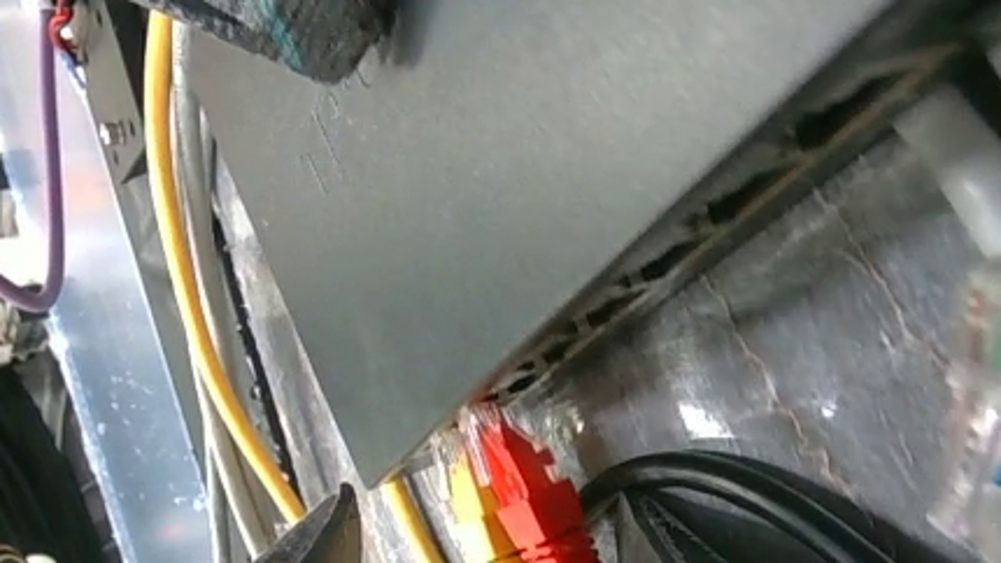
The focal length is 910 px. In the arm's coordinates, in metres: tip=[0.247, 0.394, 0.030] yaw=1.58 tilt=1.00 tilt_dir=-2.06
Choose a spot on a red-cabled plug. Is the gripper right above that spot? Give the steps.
Red-cabled plug: at (541, 512)
Spot straight below the gripper: (506, 513)
Gap right in the image ≈ 0.006 m
Gap up in the image ≈ 0.004 m
Image right, in the arm's axes = (cos(yaw), sin(yaw)) = (cos(1.58), sin(1.58)) = (-0.009, 1.000)
Image up, in the arm's axes = (-sin(yaw), cos(yaw)) = (-1.000, -0.009)
Move = gap right * image right + gap up * image up = 0.006 * (-0.009, 1.000) + 0.004 * (-1.000, -0.009) = (-0.004, 0.006) m
New position = tip + move = (0.247, 0.394) + (-0.004, 0.006) = (0.243, 0.400) m
Distance to move = sqrt((-0.004)^2 + 0.006^2) = 0.007 m
Lined up (within 0.02 m)? 0.007 < 0.02, so yes
